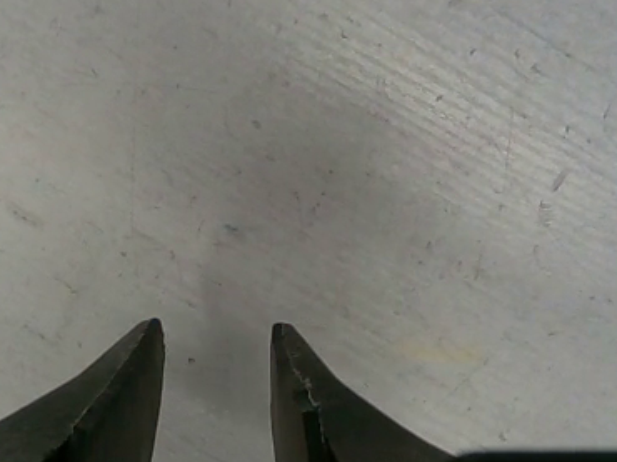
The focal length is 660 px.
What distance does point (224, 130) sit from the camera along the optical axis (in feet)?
0.560

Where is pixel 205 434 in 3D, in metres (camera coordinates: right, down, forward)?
(-0.029, 0.058, 0.183)

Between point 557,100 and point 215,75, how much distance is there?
84mm

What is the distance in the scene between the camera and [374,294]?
0.175 meters

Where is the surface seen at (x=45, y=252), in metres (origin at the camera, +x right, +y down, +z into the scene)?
(-0.074, 0.006, 0.178)

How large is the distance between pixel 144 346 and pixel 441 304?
3.24 inches

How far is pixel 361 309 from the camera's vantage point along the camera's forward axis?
175mm

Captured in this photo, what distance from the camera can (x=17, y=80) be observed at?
171 mm

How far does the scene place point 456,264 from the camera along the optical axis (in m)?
0.173

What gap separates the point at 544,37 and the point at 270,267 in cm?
8.7

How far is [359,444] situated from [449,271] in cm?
9.7

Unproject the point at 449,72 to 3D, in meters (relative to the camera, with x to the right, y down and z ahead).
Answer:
(0.034, -0.039, 0.166)

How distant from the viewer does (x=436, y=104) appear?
0.549 ft

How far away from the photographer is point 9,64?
0.560ft

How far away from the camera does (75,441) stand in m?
0.078

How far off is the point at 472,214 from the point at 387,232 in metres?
0.022

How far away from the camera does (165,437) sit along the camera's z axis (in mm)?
184

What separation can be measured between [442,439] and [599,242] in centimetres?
6.5
